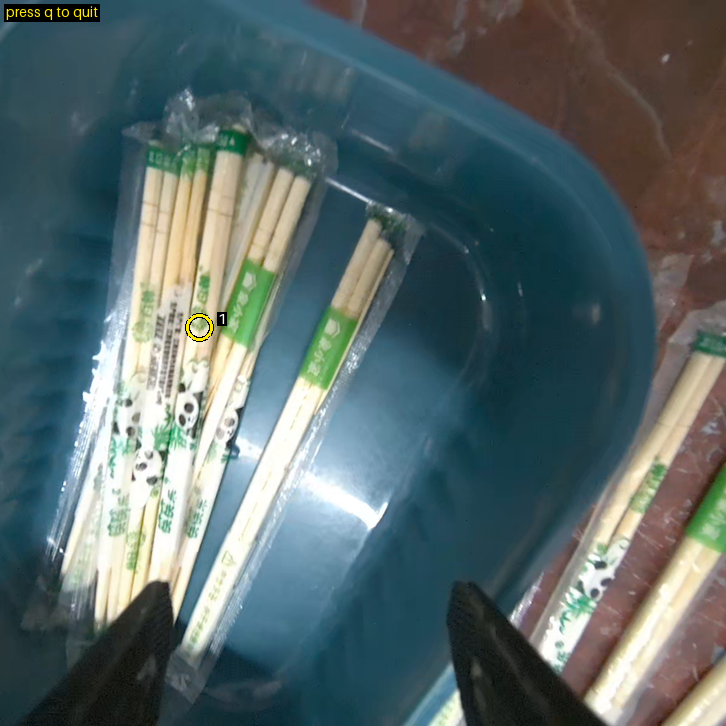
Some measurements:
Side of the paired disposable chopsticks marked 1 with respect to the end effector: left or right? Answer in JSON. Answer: {"result": "left"}
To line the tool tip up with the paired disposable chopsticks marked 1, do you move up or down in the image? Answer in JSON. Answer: {"result": "up"}
